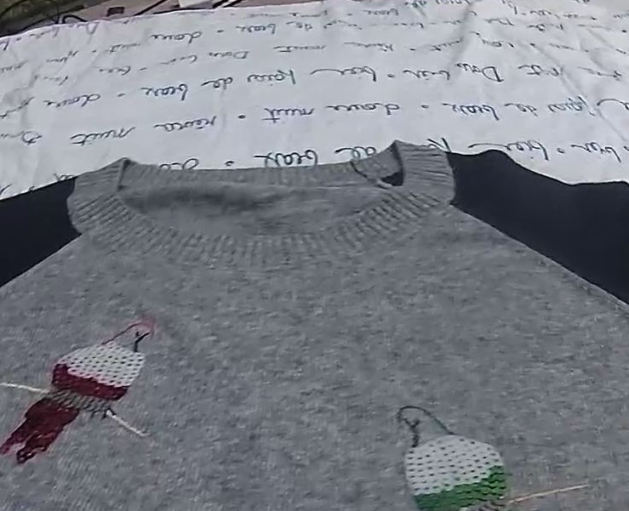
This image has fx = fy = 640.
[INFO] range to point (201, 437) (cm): 19.8
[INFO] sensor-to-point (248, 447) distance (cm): 19.4
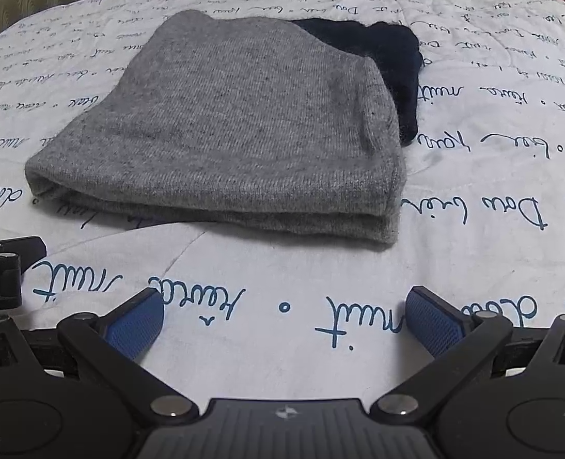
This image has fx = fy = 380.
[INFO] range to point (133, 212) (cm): 17.8
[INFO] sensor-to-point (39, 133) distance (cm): 26.3
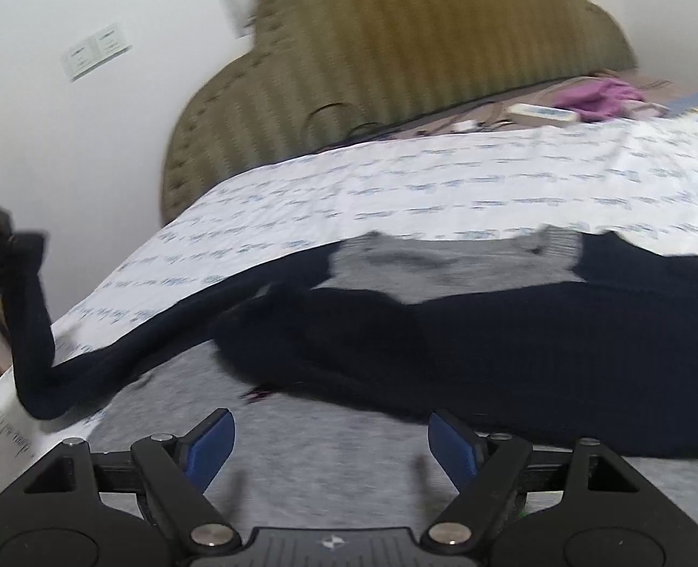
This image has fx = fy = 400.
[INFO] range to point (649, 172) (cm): 35.5
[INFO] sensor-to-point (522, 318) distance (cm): 21.7
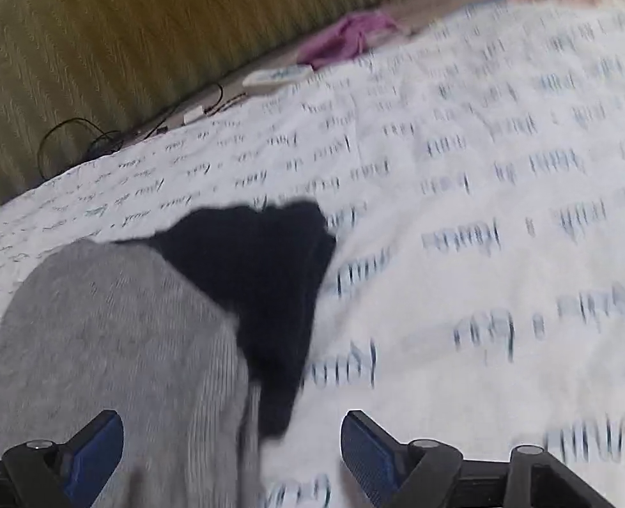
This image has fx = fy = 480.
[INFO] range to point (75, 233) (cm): 51.6
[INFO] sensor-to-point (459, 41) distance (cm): 57.6
